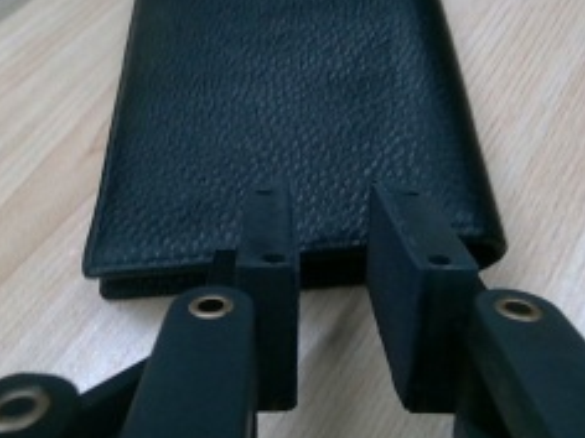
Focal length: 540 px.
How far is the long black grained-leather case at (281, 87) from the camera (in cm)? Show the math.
True size ≈ 9.2 cm
Edge pixels: (119, 98), (458, 77)
Size in the image = √((458 − 119)² + (98 − 77)²) = 340 px
Depth = focal length × true size / size in the image = 540 × 9.2 / 340 = 14.6 cm
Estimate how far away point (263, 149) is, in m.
0.124
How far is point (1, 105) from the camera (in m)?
0.177
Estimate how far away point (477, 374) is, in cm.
7.0
